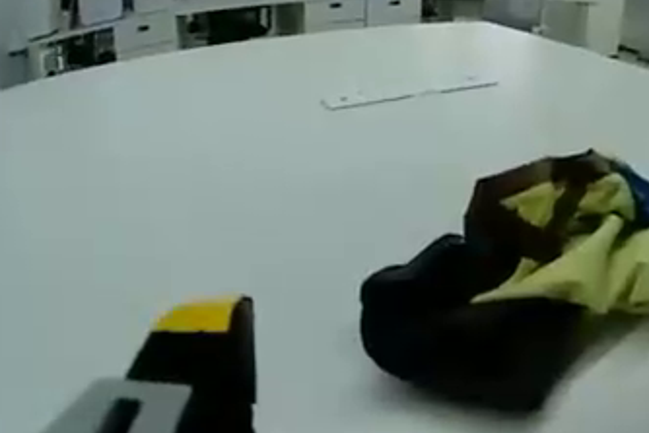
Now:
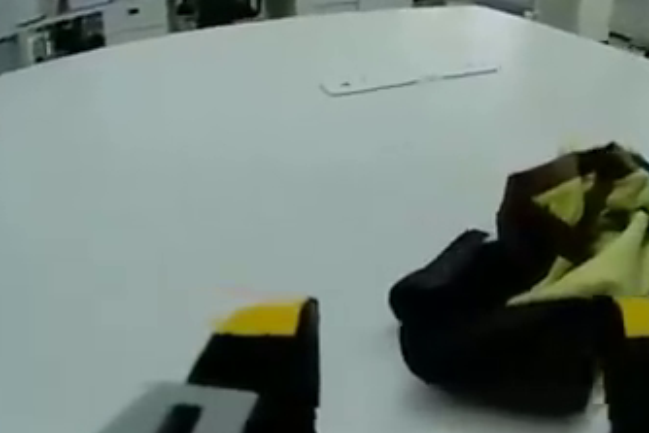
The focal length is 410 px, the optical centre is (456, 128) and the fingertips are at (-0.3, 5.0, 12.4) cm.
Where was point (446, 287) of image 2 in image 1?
[410, 283]
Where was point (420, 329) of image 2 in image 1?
[384, 321]
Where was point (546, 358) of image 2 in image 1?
[508, 355]
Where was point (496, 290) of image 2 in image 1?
[461, 288]
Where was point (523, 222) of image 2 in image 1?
[490, 224]
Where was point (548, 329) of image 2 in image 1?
[511, 326]
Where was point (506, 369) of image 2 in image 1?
[467, 365]
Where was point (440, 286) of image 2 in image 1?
[403, 281]
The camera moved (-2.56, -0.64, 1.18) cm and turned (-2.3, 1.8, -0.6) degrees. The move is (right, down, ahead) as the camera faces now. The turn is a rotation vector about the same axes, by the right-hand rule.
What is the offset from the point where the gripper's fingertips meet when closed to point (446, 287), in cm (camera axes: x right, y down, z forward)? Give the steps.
Same point in image 1: (410, 283)
Lens distortion: small
With the camera's turn undone = (410, 283) rotated by (2.3, -1.8, 0.6) degrees = (396, 264)
Parallax in x = 396 - 446 = -50 px
Pixels from centre = 396 - 456 = -60 px
Depth = (focal length × move right - pixels from centre × move ahead) / parallax = (410 × (-2.56) - (-60) × 1.18) / (-50) = (-1049.6 - (-70.8)) / (-50) = -978.8 / (-50) = 19.6 cm
Right of the camera ≈ -0.5 cm
Down from the camera ≈ 8.0 cm
From the fingertips = (right, down, depth) - fingertips = (-0.5, 8.0, 19.6) - (-0.3, 5.0, 12.4) = (-0.2, 3.0, 7.2) cm
Between the fingers? no
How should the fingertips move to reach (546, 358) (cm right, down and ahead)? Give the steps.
Same point in image 1: (508, 355)
Lens distortion: too large to triangulate
Depth by eye ≈ 17.8 cm
Right of the camera ≈ 4.5 cm
Down from the camera ≈ 11.5 cm
From the fingertips = (right, down, depth) - fingertips = (4.5, 11.5, 17.8) - (-0.3, 5.0, 12.4) = (4.8, 6.5, 5.4) cm
Between the fingers? no
